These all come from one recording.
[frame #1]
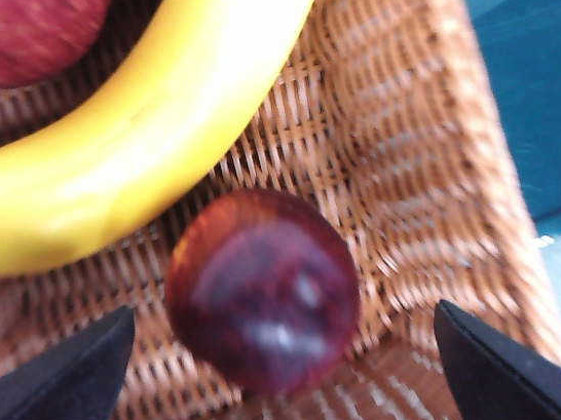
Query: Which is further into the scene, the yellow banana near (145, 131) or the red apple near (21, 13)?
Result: the yellow banana
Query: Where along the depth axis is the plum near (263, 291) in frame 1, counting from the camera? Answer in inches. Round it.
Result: 5 inches
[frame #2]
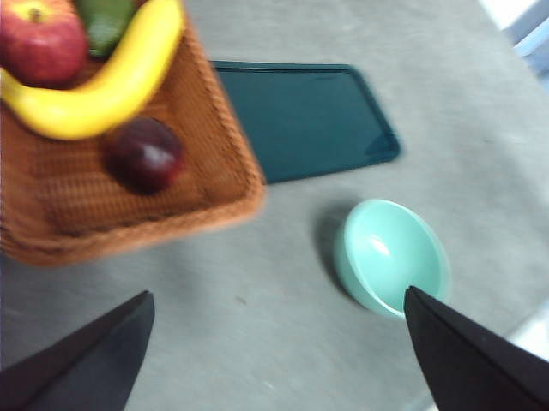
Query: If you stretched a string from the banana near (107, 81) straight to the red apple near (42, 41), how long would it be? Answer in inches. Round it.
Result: 2 inches
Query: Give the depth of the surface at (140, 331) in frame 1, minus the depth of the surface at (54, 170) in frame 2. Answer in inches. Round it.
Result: -6 inches
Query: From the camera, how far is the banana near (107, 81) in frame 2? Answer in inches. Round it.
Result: 13 inches
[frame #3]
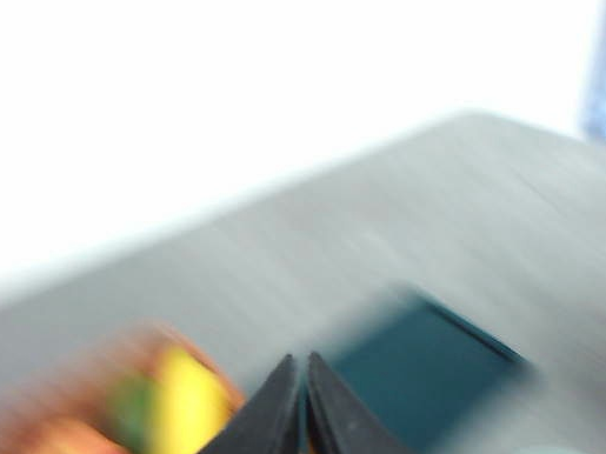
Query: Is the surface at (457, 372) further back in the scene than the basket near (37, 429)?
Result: yes
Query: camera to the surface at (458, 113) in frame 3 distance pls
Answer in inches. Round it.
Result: 46 inches
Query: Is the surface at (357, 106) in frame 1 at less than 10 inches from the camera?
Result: yes
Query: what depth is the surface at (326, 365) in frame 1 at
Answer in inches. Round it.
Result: 5 inches
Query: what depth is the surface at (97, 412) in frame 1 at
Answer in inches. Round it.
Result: 4 inches
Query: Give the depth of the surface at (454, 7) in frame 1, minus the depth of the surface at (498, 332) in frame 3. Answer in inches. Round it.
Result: -18 inches
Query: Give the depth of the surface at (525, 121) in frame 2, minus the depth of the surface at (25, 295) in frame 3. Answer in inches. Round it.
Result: 4 inches
